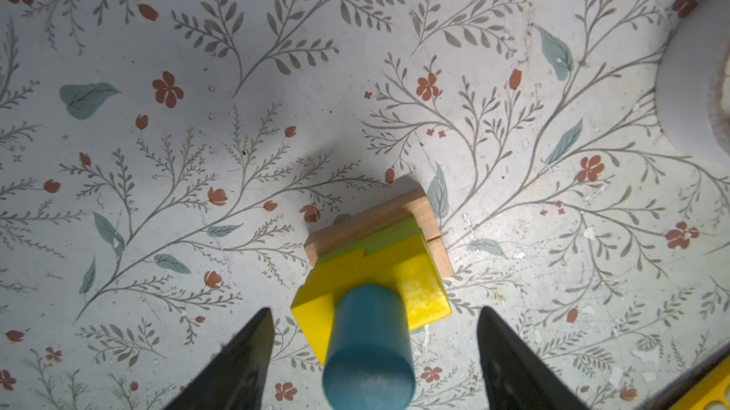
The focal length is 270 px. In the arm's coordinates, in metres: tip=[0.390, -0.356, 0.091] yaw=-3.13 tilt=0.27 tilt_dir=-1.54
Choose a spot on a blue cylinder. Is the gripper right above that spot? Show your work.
Blue cylinder: at (367, 372)
Going straight down, the gripper lands at: (372, 326)
Error right in the image ≈ -0.001 m
Error up in the image ≈ -0.003 m
Image right, in the arm's axes = (cos(yaw), sin(yaw)) = (cos(-3.13), sin(-3.13)) = (-1.000, -0.012)
Image up, in the arm's axes = (-sin(yaw), cos(yaw)) = (0.012, -1.000)
Move = error right * image right + error up * image up = -0.001 * (-1.000, -0.012) + (-0.003) * (0.012, -1.000) = (0.001, 0.003) m
Goal = tip + move = (0.390, -0.356) + (0.001, 0.003) = (0.391, -0.353) m
Length of the move = sqrt(0.001^2 + 0.003^2) = 0.003 m
Lined up (within 0.02 m)? 0.003 < 0.02, so yes
